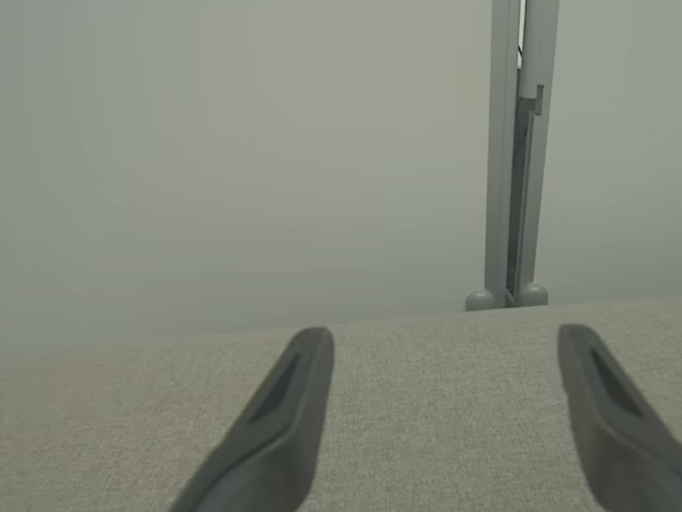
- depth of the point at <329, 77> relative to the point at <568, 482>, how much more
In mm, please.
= 397
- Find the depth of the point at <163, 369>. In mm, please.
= 430
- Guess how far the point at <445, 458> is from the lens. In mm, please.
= 295
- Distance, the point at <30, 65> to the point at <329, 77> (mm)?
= 315
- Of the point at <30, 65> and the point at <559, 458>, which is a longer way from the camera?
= point at <30, 65>
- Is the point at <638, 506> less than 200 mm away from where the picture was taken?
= Yes
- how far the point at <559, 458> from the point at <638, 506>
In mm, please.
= 240
